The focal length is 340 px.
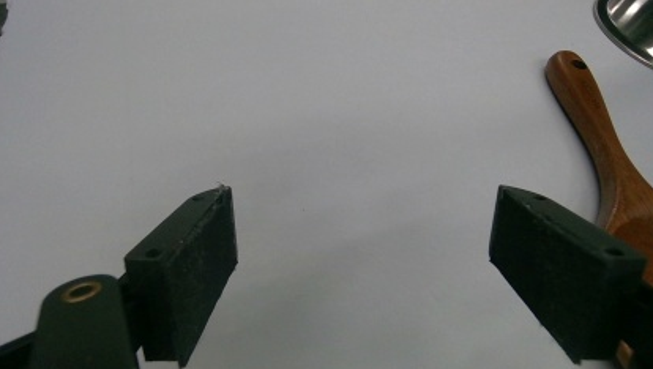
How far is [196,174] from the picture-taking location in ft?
0.538

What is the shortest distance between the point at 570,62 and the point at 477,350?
0.190 m

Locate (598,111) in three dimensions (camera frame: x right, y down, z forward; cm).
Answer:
(15.1, -4.1, 18.8)

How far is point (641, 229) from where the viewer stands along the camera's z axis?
0.481 feet

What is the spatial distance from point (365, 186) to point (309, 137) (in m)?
0.040

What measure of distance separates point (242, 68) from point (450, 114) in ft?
0.417

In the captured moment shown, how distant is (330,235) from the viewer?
150 millimetres

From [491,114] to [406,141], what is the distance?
0.059 meters

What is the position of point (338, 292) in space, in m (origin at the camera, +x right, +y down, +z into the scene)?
(0.005, 0.043, 0.136)

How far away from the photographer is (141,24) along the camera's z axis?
0.230m

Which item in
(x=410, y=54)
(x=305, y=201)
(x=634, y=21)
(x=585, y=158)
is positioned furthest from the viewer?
(x=634, y=21)

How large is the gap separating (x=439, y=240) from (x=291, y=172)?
76 mm

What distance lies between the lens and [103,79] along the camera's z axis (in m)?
0.197

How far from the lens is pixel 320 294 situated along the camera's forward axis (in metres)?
0.136

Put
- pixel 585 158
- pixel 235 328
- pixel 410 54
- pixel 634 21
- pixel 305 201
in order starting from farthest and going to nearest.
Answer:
pixel 634 21
pixel 410 54
pixel 585 158
pixel 305 201
pixel 235 328

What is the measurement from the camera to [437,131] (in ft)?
0.619

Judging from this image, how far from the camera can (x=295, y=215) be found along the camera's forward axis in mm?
155

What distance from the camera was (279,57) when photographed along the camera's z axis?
0.217m

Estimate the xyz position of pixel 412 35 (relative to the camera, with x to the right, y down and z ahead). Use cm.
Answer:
(6.1, -10.5, 24.0)

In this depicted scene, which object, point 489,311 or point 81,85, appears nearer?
point 489,311

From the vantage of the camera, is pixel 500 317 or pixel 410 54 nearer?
pixel 500 317

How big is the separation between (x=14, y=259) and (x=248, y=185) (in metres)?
0.096
